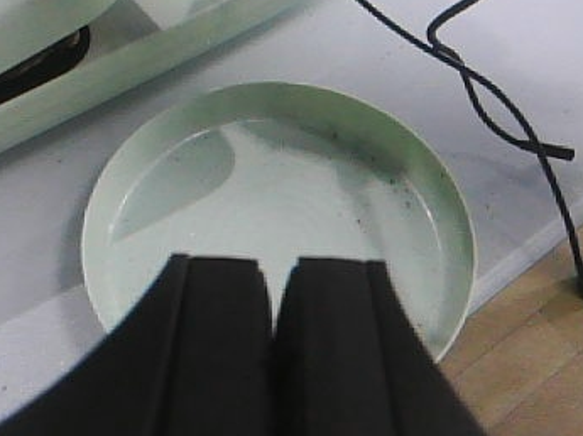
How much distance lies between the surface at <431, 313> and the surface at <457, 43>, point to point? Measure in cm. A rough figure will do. 19 centimeters
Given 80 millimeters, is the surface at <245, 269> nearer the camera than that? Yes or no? No
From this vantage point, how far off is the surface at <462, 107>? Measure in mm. 472 millimeters
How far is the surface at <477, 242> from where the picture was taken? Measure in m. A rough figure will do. 0.43 meters
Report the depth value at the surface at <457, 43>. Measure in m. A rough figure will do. 0.50 meters
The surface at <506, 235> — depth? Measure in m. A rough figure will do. 0.43 meters
